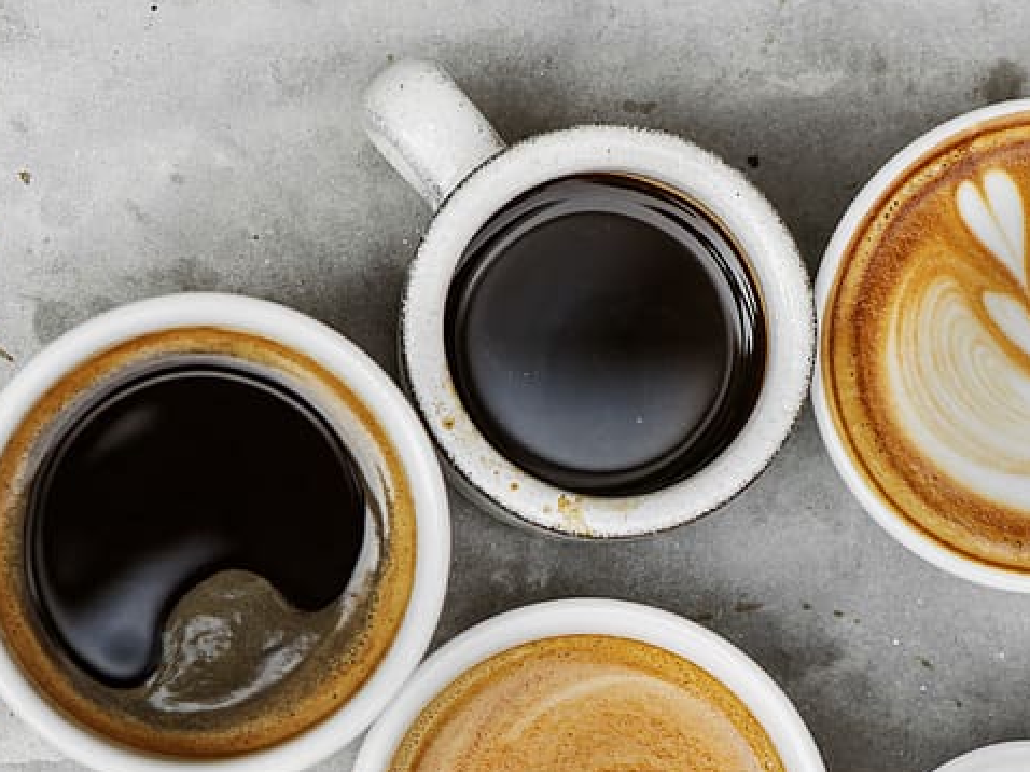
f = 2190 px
is the dark espresso cup at pixel (593,315) further away than 20 inches from cam
(yes/no)
Answer: no
Please report the distance between the lens and pixel (867,313). In inches, please. Leave out the unit.
Answer: 17.4
how far away is pixel (895,732) from the camera in this shot
In inches, please. Leave out the unit.
Answer: 18.5
In this picture, how far from the camera is pixel (783,147) (inches)? Leave out the unit.
Answer: 18.3
Pixel (89,395) is less than 9 inches from camera, true? (yes/no)
Answer: no
